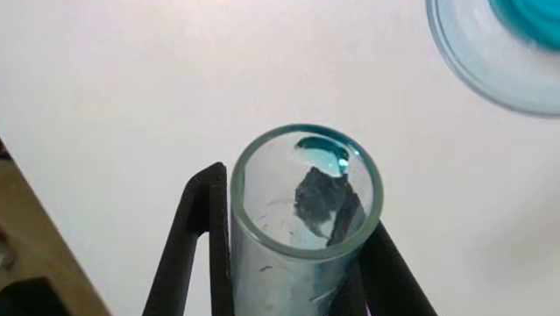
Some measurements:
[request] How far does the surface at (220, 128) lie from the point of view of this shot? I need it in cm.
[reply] I'd estimate 34.2 cm.
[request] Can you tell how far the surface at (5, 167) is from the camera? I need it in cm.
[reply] Around 197.3 cm.
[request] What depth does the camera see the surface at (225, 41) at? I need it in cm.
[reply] Its depth is about 31.4 cm.
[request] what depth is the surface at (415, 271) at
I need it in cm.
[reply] 31.8 cm or so.
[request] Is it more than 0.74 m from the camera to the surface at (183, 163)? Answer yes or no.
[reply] no
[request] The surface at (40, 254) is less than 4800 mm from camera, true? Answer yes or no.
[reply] yes
